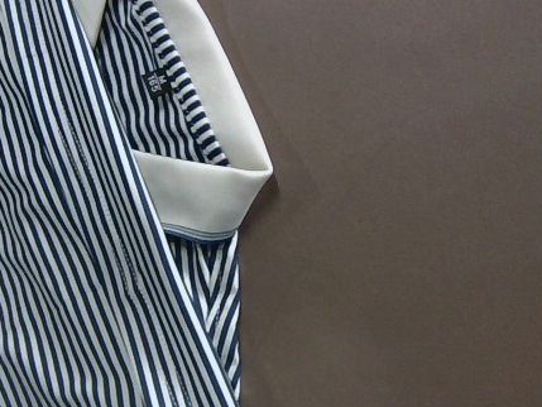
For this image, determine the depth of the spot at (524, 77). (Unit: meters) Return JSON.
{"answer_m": 0.256}
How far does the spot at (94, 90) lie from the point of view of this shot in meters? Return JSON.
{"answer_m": 0.297}
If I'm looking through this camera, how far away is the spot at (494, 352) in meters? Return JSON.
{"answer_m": 0.257}
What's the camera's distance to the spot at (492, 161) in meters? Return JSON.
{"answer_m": 0.259}
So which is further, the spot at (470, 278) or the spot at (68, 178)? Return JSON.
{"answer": "spot at (68, 178)"}
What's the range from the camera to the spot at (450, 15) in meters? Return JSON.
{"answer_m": 0.265}
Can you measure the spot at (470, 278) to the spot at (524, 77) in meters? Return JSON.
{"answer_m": 0.091}
